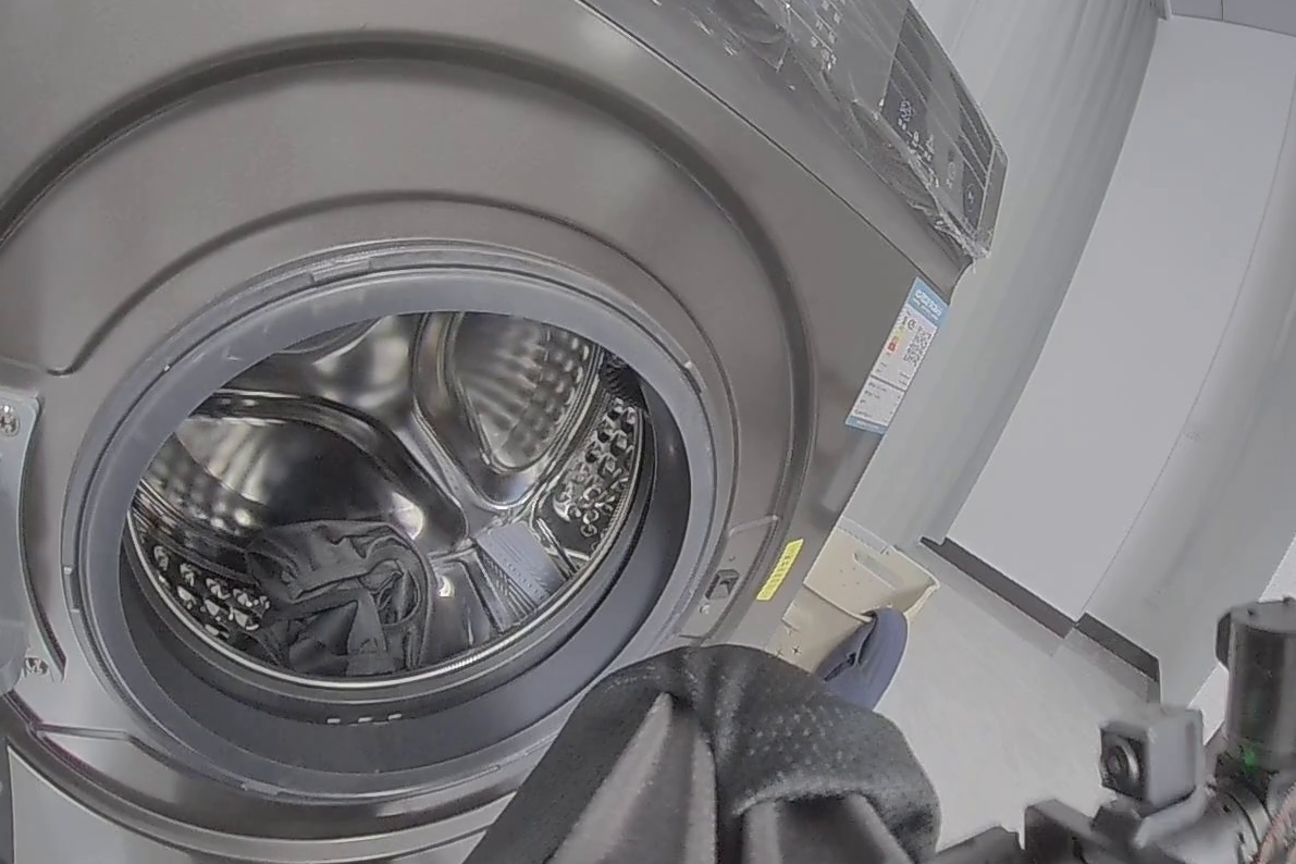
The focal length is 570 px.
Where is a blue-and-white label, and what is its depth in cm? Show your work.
Pixel: (922, 312)
Endpoints: (866, 429), (934, 291)
Span in the image = sqrt((934 - 866)**2 + (429 - 291)**2) = 154 px
Actual span ~ 11.0 cm
Distance = focal length * actual span / span in the image = 570 * 11.0 / 154 = 40.7 cm
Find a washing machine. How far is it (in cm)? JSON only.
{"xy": [421, 197], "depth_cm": 17.3}
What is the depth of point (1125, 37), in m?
1.842
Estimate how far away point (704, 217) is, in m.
0.244
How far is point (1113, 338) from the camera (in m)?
2.155
